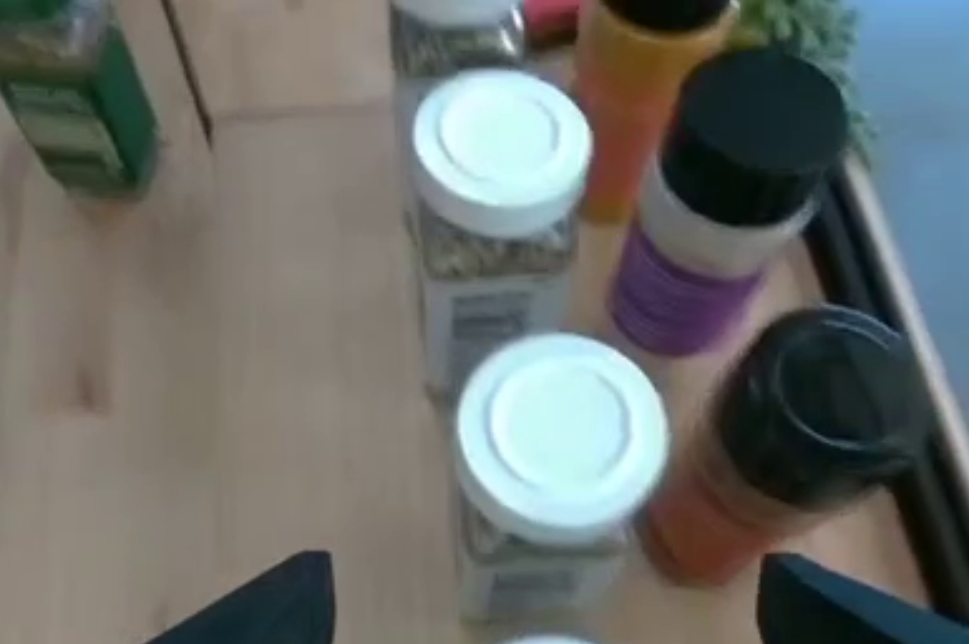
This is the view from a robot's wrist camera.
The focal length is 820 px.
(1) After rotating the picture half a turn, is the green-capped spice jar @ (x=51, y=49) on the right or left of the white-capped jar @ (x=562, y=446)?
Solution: Right
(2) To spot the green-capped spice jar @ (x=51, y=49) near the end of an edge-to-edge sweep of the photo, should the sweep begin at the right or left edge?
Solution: Right
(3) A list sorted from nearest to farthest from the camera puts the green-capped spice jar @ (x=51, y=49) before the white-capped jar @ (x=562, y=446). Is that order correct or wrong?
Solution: Wrong
